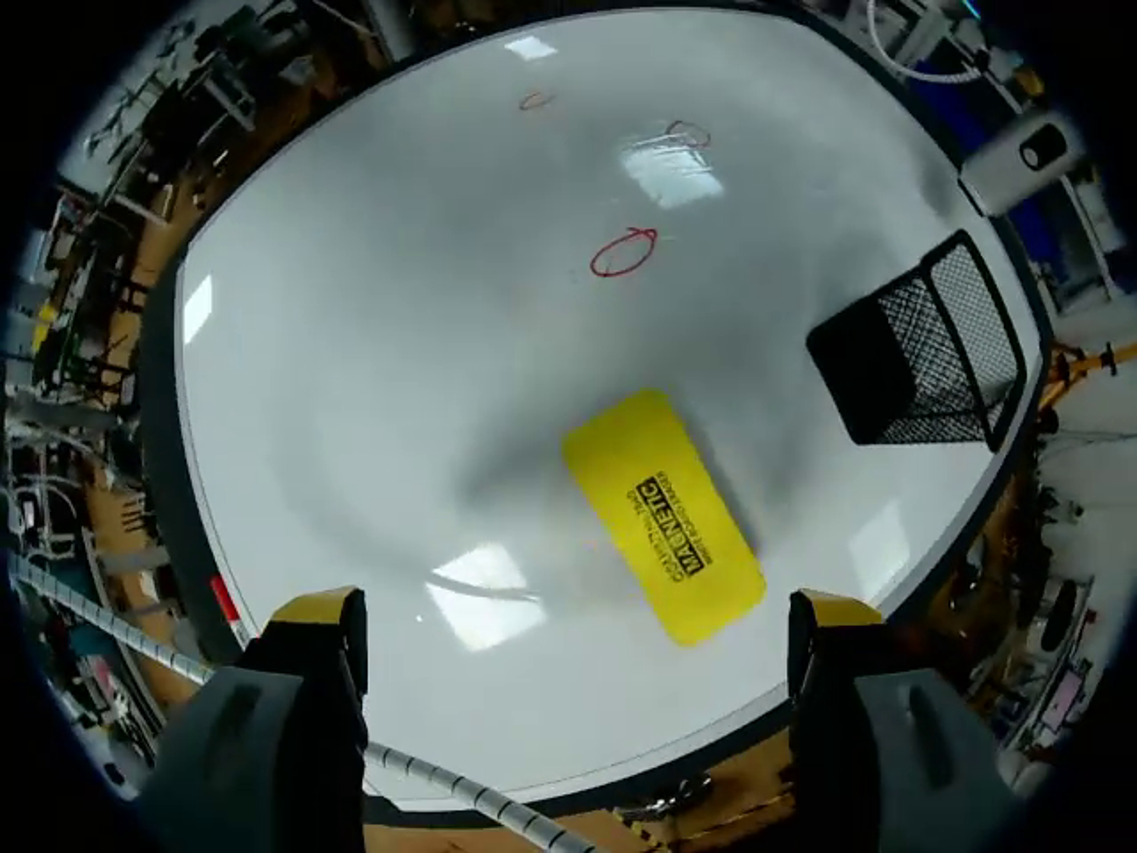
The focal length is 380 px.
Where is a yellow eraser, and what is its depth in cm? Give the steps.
Pixel: (633, 461)
Edge pixels: (617, 547), (715, 489)
Span in the image = √((715 − 617)² + (547 − 489)²) = 114 px
Real span ≈ 4.7 cm
Distance from the camera = focal length × real span / span in the image = 380 × 4.7 / 114 = 15.7 cm
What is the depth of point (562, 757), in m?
0.16
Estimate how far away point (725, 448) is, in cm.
17.4
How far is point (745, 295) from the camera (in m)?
0.18
